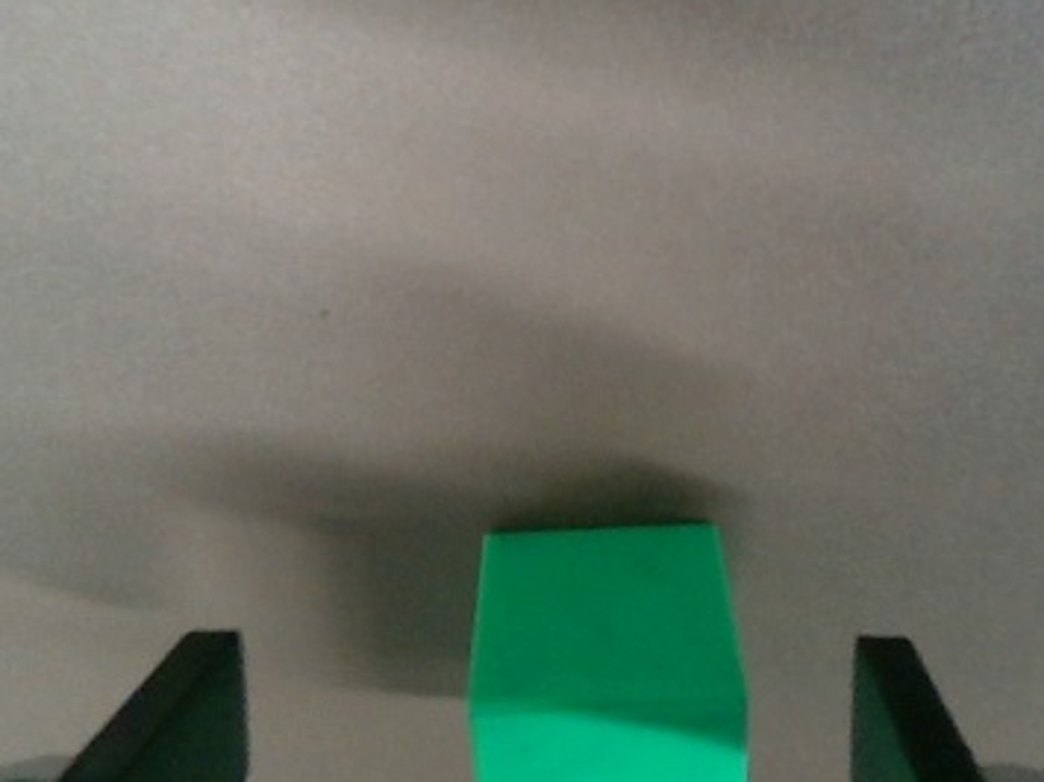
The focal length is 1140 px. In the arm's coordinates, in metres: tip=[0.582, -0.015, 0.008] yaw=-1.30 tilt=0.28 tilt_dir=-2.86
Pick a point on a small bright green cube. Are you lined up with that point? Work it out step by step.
Small bright green cube: at (607, 698)
Spot straight below the gripper: (547, 716)
Offset right in the image ≈ 0.009 m
Offset up in the image ≈ 0.018 m
Image right, in the arm's axes = (cos(yaw), sin(yaw)) = (cos(-1.30), sin(-1.30)) = (0.267, -0.964)
Image up, in the arm's axes = (-sin(yaw), cos(yaw)) = (0.964, 0.267)
Move = offset right · image right + offset up · image up = 0.009 · (0.267, -0.964) + 0.018 · (0.964, 0.267) = (0.020, -0.004) m
Goal = tip + move = (0.582, -0.015) + (0.020, -0.004) = (0.602, -0.019) m
Length of the move = √(0.020² + (-0.004)²) = 0.02040 m
Lined up (within 0.02 m)? 0.02040 ≥ 0.02, so no
